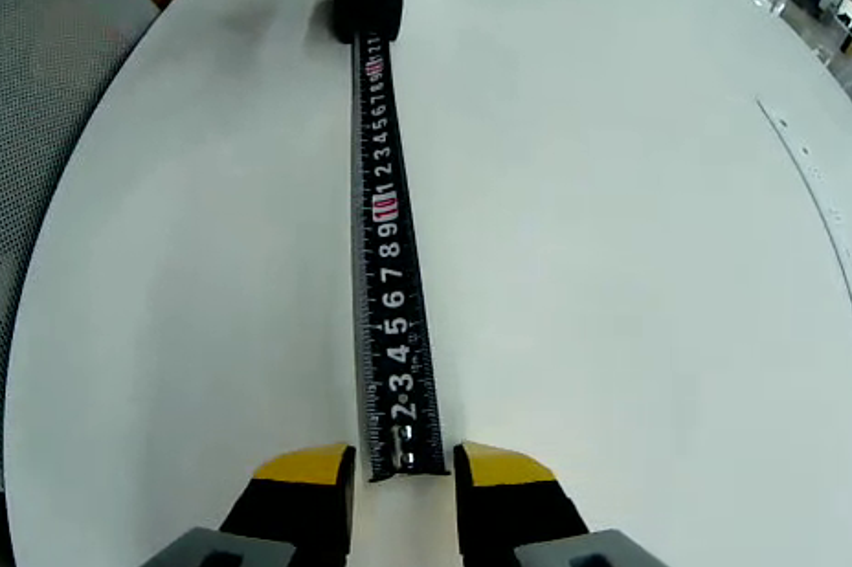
Width-wise, the tape measure comes in at 0.023 m.
The camera sees the tape measure at a depth of 0.119 m.
